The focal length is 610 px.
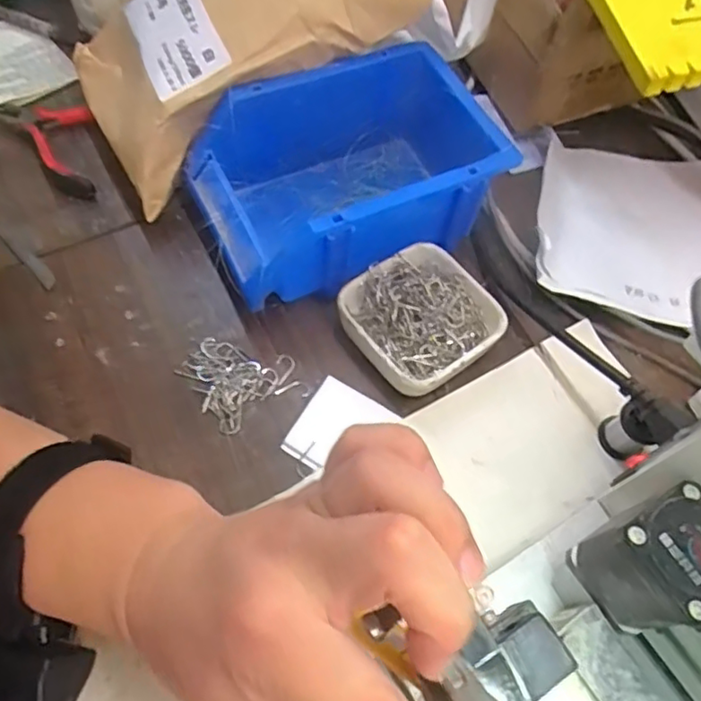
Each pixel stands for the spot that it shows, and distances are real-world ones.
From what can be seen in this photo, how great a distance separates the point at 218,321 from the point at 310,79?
6.51 inches

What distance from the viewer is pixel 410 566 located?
16.5cm

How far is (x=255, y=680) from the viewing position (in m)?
0.181

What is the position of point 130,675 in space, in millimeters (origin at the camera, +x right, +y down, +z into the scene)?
(-107, 158, 298)

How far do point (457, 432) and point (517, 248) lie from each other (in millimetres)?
140

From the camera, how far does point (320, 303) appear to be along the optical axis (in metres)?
0.399

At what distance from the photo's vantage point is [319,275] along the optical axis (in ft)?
1.254

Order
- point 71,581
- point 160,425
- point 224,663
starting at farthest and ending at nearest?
1. point 160,425
2. point 71,581
3. point 224,663

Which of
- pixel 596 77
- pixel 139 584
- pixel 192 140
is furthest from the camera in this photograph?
pixel 596 77

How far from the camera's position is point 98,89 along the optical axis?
437 mm

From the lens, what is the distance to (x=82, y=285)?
39.9 centimetres

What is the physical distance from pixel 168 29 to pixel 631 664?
0.425 meters

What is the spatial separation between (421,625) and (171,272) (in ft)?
1.003

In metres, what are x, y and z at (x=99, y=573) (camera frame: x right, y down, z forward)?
(-0.099, 0.088, 0.244)

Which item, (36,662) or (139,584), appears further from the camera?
(36,662)

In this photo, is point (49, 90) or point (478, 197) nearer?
point (478, 197)

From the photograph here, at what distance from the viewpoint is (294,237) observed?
0.341 metres

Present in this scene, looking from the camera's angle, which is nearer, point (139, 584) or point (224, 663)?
point (224, 663)

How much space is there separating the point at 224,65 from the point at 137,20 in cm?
7.3

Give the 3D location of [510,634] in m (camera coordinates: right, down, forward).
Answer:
(0.052, 0.093, 0.201)

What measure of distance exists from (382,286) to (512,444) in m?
0.122

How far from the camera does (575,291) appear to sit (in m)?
0.392

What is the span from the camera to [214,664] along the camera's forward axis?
189 mm
